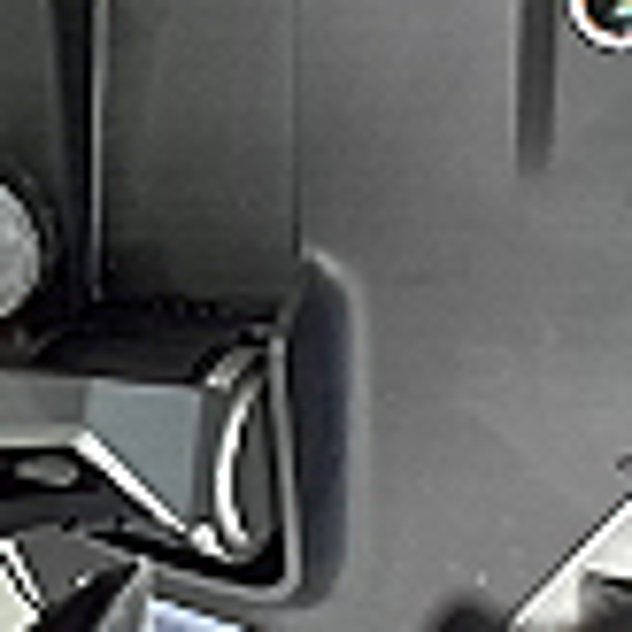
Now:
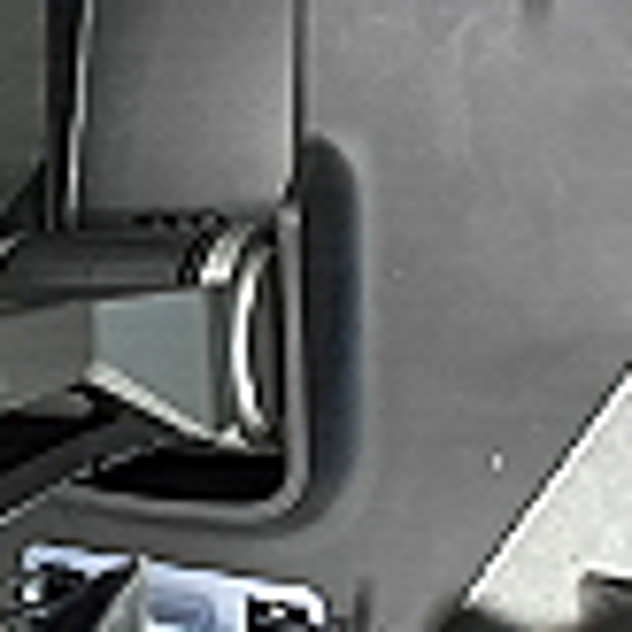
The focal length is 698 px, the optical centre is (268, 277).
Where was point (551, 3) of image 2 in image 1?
[549, 158]
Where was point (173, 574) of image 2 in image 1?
[189, 619]
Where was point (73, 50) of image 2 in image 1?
[95, 125]
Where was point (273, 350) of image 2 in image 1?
[261, 481]
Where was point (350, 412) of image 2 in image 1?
[334, 528]
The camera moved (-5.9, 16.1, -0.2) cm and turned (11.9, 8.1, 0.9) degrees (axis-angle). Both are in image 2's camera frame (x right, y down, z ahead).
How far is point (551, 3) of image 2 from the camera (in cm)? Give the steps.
In image 1: (549, 158)
Lens distortion: small
Without the rotation = (549, 158) rotated by (-11.9, -8.1, -0.9) degrees = (436, 303)
Disparity in y = 303 − 3 = 300 px
Pixels from centre = 303 − 277 = 26 px
Depth = (focal length × move down − pixels from centre × move ahead) ÷ disparity = (698 × 16.1 − 26 × (-0.2)) ÷ 300 = (11237.8 − (-5.2)) ÷ 300 = 11243 ÷ 300 = 37.5 cm
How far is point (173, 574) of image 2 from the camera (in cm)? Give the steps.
In image 1: (189, 619)
Lens distortion: small
Without the rotation = (189, 619) rotated by (-11.9, -8.1, -0.9) degrees = (75, 839)
Disparity in y = 839 − 574 = 265 px
Pixels from centre = 839 − 277 = 562 px
Depth = (focal length × move down − pixels from centre × move ahead) ÷ disparity = (698 × 16.1 − 562 × (-0.2)) ÷ 265 = (11237.8 − (-112.4)) ÷ 265 = 11350.2 ÷ 265 = 42.8 cm
